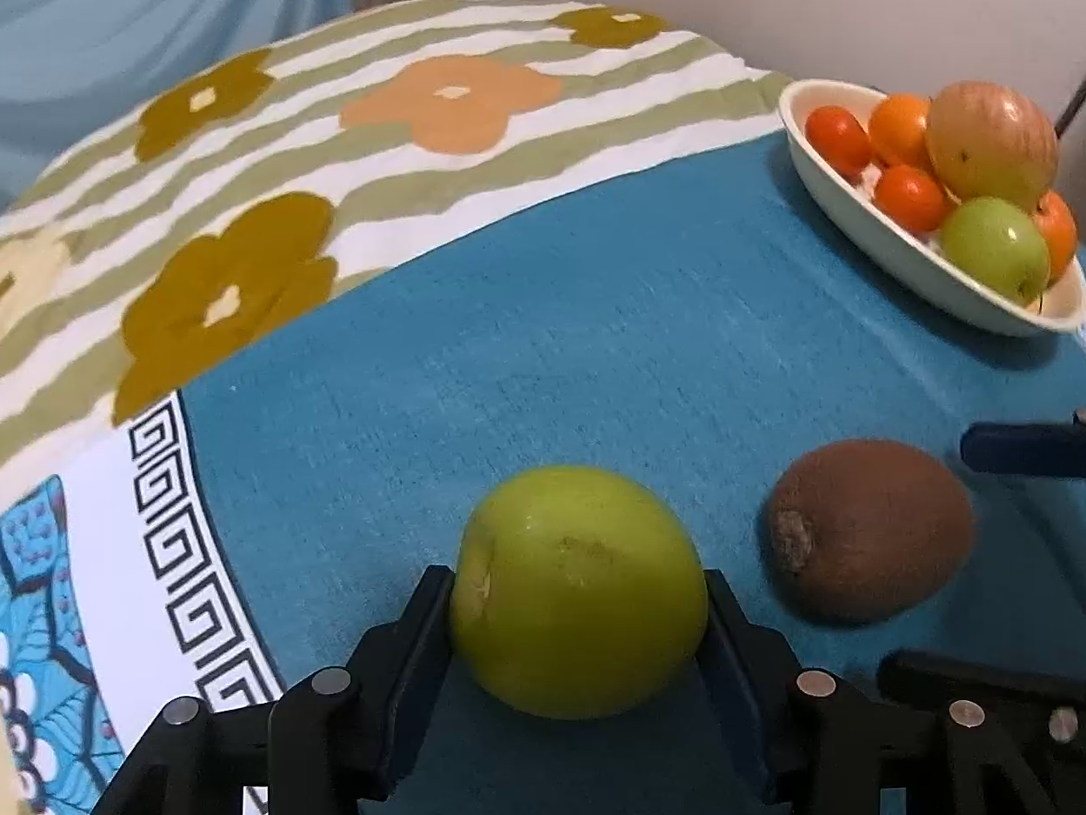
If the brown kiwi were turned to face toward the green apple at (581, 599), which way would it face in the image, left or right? left
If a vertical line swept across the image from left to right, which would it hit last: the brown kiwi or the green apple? the brown kiwi
